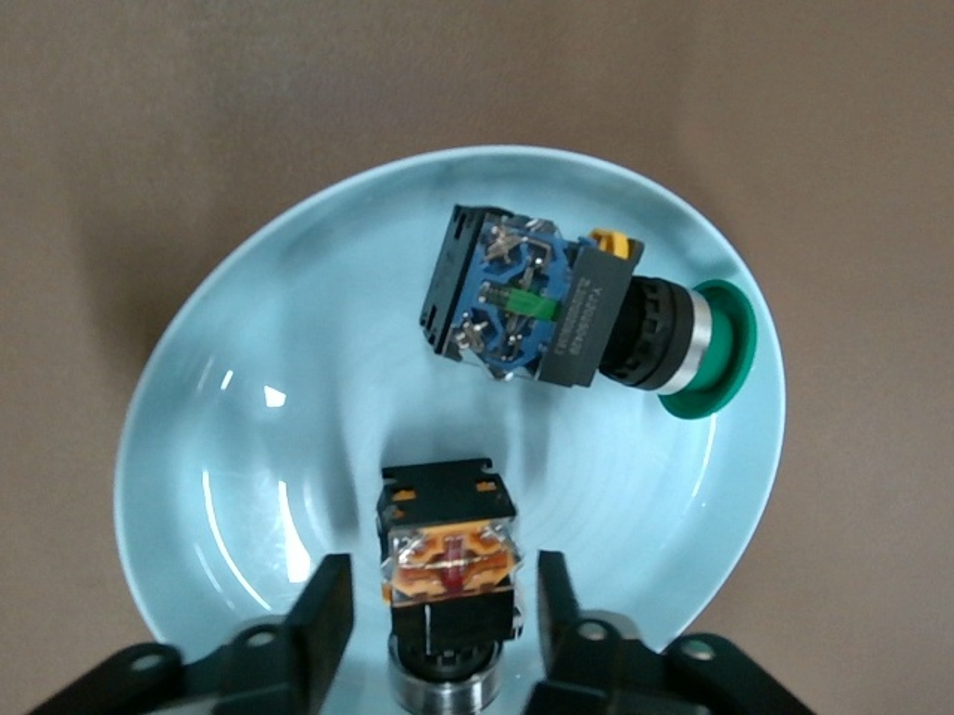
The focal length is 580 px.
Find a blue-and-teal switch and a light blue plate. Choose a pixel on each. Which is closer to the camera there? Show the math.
Blue-and-teal switch: at (574, 304), depth: about 12.8 cm
Light blue plate: at (224, 492), depth: about 15.3 cm
Comparison: 12.8 < 15.3
Closer to the camera: blue-and-teal switch
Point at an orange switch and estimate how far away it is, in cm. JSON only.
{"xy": [449, 568], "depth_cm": 14.6}
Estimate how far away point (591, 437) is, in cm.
18.0
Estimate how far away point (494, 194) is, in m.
0.14
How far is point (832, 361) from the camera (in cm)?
20.1
